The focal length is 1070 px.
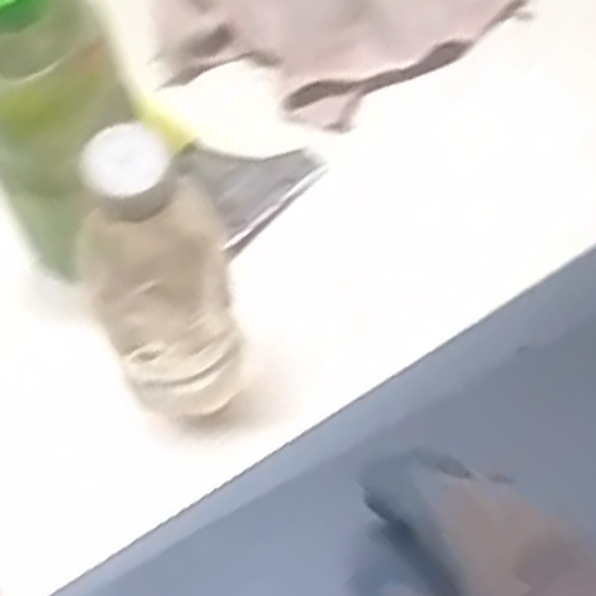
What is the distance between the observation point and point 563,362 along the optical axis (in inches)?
25.82

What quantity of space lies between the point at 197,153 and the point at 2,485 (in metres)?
0.25

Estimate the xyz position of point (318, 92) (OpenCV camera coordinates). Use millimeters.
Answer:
(13, -137, 725)

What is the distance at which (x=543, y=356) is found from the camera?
25.81 inches

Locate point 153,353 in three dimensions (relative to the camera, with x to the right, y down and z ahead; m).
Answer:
(-0.076, 0.029, 0.556)

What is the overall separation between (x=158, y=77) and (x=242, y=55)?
0.06 meters

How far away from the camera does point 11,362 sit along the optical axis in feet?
2.36

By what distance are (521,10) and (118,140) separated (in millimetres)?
410

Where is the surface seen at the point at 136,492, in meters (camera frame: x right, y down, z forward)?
(-0.108, 0.130, 0.704)

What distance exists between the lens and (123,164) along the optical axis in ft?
1.49

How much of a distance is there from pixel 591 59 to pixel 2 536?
567 millimetres

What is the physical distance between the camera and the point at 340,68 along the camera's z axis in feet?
2.40

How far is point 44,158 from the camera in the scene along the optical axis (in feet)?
1.82

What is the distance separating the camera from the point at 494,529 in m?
0.43

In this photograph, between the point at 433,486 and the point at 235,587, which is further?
the point at 235,587

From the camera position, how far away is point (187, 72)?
74.9 cm

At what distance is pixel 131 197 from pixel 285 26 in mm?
358

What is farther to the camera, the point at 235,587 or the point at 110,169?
the point at 235,587

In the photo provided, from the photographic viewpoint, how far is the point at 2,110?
0.53 meters
